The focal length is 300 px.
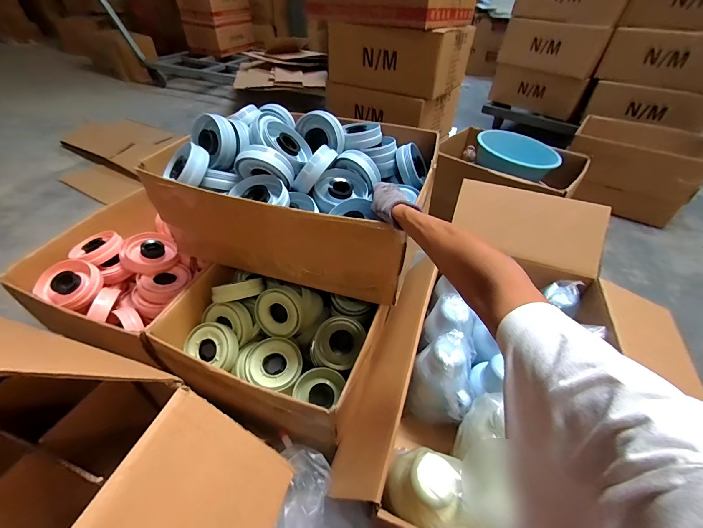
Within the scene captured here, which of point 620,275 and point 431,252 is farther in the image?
point 620,275

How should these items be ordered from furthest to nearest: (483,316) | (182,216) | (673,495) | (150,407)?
(182,216) > (150,407) > (483,316) > (673,495)

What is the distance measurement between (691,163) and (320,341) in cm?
170.1

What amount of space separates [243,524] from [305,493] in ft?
0.51

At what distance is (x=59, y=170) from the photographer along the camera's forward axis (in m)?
1.90

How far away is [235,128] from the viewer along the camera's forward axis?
753 millimetres

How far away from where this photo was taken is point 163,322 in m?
0.68

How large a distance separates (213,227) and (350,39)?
1333 mm

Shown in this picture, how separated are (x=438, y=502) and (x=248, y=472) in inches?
11.93

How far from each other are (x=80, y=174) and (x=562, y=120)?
339.6cm

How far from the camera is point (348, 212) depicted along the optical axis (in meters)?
0.67

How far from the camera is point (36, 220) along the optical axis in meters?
1.54

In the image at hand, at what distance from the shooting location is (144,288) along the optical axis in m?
0.82

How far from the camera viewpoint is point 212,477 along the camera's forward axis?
413 mm

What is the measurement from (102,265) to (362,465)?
889mm

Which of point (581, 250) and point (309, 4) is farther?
point (309, 4)

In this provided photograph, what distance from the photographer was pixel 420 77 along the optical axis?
144.9 cm

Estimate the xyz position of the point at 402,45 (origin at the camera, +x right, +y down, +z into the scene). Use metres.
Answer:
(0.233, -0.993, 1.382)

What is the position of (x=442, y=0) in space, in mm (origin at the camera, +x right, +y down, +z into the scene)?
(387, -1116, 1286)

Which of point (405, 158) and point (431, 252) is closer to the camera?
point (431, 252)

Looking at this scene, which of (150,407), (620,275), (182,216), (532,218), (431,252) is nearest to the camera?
(431,252)

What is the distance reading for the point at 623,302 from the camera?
0.81 metres

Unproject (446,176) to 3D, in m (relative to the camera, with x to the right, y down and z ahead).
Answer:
(0.452, -0.416, 1.438)
